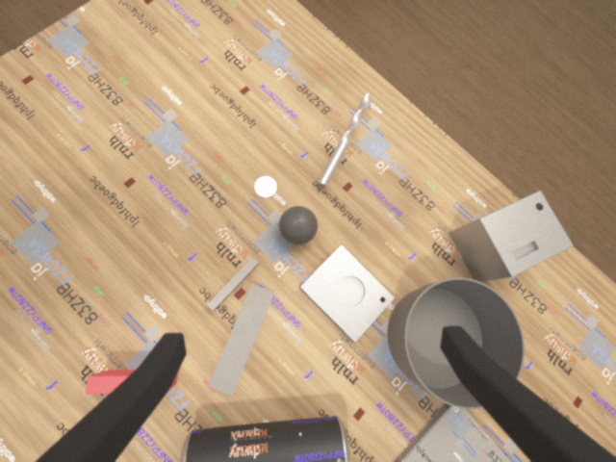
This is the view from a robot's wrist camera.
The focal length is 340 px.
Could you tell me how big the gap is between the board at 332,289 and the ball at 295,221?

2.6 cm.

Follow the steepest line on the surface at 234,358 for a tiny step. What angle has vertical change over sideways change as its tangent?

0°.

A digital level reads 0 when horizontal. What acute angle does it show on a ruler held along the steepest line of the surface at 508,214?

0°.

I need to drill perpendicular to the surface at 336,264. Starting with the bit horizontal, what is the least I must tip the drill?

90°.

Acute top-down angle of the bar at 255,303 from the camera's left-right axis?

69°.

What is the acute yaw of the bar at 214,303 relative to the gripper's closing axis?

47°.

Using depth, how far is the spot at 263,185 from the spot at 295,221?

7.0 cm.

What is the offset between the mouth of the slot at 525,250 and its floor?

0.5 cm.

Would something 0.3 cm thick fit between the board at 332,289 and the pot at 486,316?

Yes.

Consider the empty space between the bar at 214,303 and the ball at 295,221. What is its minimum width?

3.5 cm.

